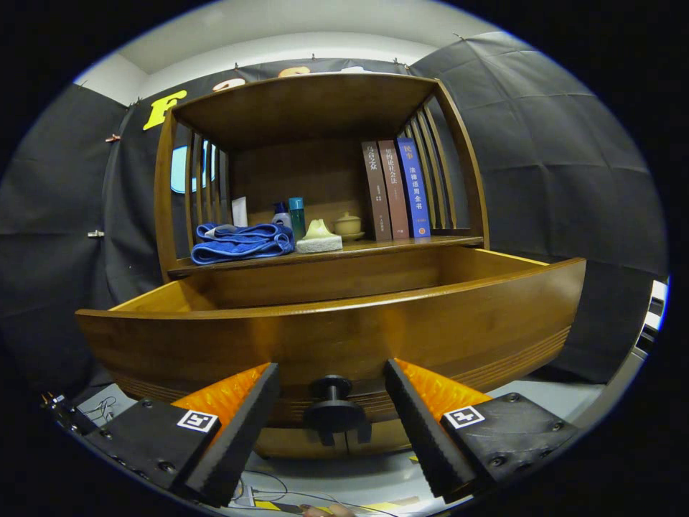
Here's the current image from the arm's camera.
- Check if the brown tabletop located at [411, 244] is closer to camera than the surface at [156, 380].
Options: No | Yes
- No
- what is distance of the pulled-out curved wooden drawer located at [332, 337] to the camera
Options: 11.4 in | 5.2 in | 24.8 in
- 5.2 in
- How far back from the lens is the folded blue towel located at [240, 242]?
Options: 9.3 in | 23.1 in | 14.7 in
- 14.7 in
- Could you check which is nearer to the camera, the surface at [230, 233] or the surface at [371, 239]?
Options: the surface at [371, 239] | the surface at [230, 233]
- the surface at [230, 233]
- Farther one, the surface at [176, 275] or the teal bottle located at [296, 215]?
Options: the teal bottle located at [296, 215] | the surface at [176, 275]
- the teal bottle located at [296, 215]
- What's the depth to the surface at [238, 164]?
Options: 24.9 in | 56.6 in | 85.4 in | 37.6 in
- 24.9 in
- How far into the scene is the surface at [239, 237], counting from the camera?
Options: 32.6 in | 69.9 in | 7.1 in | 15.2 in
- 15.2 in
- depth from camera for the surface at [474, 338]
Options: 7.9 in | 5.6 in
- 5.6 in
